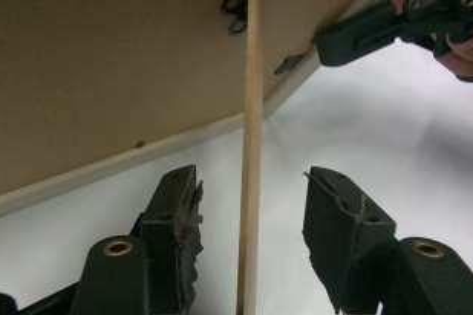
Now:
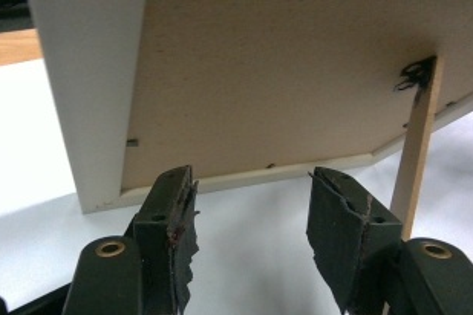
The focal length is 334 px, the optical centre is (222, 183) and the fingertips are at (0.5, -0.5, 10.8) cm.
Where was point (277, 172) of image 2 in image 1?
[151, 149]
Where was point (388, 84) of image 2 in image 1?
[214, 26]
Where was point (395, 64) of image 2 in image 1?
[210, 1]
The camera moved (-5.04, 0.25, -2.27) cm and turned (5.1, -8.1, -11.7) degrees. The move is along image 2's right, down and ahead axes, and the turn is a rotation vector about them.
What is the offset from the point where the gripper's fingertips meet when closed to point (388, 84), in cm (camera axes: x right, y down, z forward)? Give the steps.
In image 1: (214, 26)
Lens distortion: small
With the camera's turn undone = (214, 26) rotated by (-5.1, 8.1, 11.7) degrees = (289, 65)
Disparity in x = 289 - 388 = -99 px
Pixels from centre = 289 - 222 = 67 px
Depth = (focal length · move right - pixels from centre · move ahead) / disparity = (334 · (-5.04) - 67 · (-2.27)) / (-99) = (-1683.36 - (-152.09)) / (-99) = -1531.27 / (-99) = 15.5 cm
Right of the camera = (x - centre x) · depth / focal length = (388 - 222) · 15.5 / 334 = 7.7 cm
Down from the camera = (y - centre y) · depth / focal length = (84 - 183) · 15.5 / 334 = -4.6 cm
From the fingertips = (right, down, depth) - fingertips = (7.7, -4.6, 15.5) - (0.5, -0.5, 10.8) = (7.2, -4.1, 4.7) cm
Between the fingers? no
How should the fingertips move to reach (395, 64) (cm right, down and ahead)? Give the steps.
In image 1: (210, 1)
Lens distortion: small
With the camera's turn undone = (210, 1) rotated by (-5.1, 8.1, 11.7) degrees = (290, 42)
Disparity in x = 290 - 395 = -105 px
Pixels from centre = 290 - 222 = 68 px
Depth = (focal length · move right - pixels from centre · move ahead) / disparity = (334 · (-5.04) - 68 · (-2.27)) / (-105) = (-1683.36 - (-154.36)) / (-105) = -1529 / (-105) = 14.6 cm
Right of the camera ≈ 7.7 cm
Down from the camera ≈ -5.3 cm
From the fingertips = (right, down, depth) - fingertips = (7.7, -5.3, 14.6) - (0.5, -0.5, 10.8) = (7.2, -4.8, 3.8) cm
Between the fingers? no
